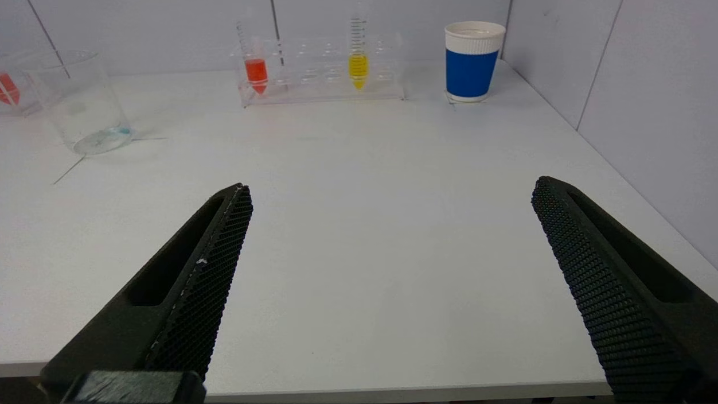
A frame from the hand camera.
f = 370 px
> Give the depth of the yellow tube located at x=358, y=67 relative to the camera. Use inches.
20.5in
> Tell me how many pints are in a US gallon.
8 pints
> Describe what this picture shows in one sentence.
A black two-fingered gripper is open over a white tabletop with a clear rack of tubes, a blue and white cup and a clear plastic cup towards the back.
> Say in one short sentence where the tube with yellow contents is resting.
It is standing in the clear rack.
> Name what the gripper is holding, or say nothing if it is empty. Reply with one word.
Nothing
> Please compare the point at x=397, y=152 and the point at x=329, y=46 and say which is nearer to the camera.
The point at x=397, y=152
> What's the distance from my viewpoint to the orange-red tube located at x=256, y=73 in inches?
20.8in
